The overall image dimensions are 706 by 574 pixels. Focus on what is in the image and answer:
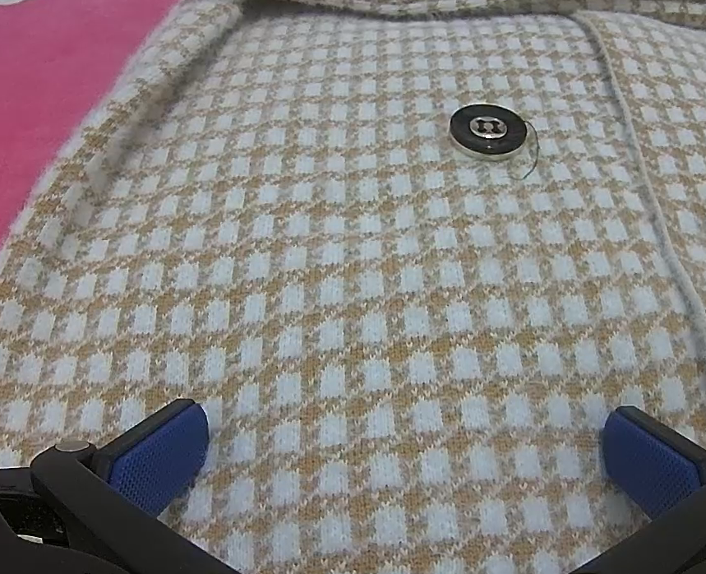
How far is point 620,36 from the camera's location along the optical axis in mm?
233

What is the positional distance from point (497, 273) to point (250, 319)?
6.9cm

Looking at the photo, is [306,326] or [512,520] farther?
[306,326]

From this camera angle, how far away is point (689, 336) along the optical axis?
0.479ft

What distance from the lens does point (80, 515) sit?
0.077 m

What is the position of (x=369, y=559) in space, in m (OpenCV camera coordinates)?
(0.003, 0.058, 0.123)

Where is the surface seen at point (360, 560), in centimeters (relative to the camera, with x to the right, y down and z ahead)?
(0.1, 5.8, 12.2)

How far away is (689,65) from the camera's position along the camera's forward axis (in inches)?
8.85

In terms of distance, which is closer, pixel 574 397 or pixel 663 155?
pixel 574 397

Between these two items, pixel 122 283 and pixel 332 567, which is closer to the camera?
pixel 332 567

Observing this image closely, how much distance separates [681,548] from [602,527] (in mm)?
62

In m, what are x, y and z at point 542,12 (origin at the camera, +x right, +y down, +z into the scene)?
(0.091, -0.135, 0.271)

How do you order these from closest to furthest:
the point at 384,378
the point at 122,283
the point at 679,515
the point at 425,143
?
the point at 679,515, the point at 384,378, the point at 122,283, the point at 425,143

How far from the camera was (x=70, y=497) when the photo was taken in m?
0.081

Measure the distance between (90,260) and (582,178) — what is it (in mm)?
162

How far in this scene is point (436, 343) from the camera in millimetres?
155

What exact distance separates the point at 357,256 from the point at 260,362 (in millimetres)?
42

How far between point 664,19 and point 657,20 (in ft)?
0.064

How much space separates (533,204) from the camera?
0.186m

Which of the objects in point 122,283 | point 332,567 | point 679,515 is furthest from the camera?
point 122,283

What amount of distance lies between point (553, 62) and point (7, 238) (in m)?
0.219

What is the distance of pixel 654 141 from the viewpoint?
0.199m

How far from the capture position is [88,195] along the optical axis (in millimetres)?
191
